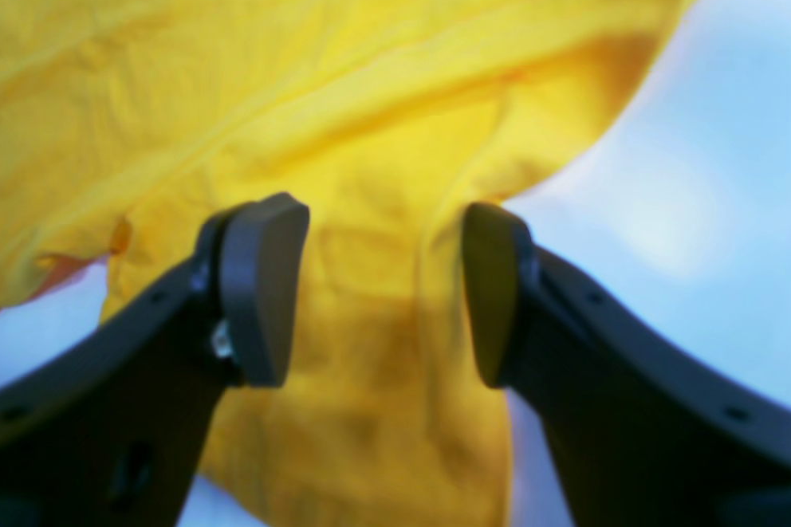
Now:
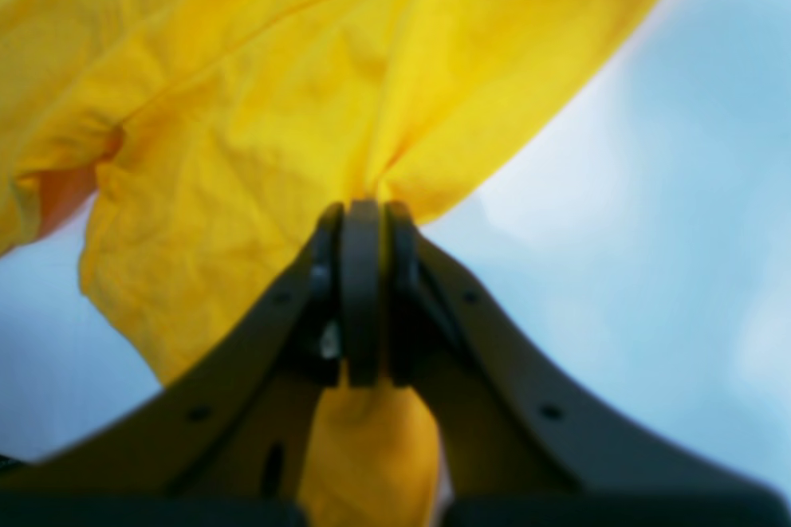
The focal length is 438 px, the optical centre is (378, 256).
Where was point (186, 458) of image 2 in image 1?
on the gripper
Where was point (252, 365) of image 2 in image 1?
on the gripper
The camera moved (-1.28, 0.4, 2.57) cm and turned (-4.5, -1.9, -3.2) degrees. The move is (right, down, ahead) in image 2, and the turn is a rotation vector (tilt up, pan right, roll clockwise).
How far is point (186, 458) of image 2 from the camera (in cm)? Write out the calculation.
Match in image 1: it moves with the camera, so can't triangulate
Estimated depth ≈ 5.1 cm
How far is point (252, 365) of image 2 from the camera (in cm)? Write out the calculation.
Match in image 1: it moves with the camera, so can't triangulate
Estimated depth ≈ 6.7 cm
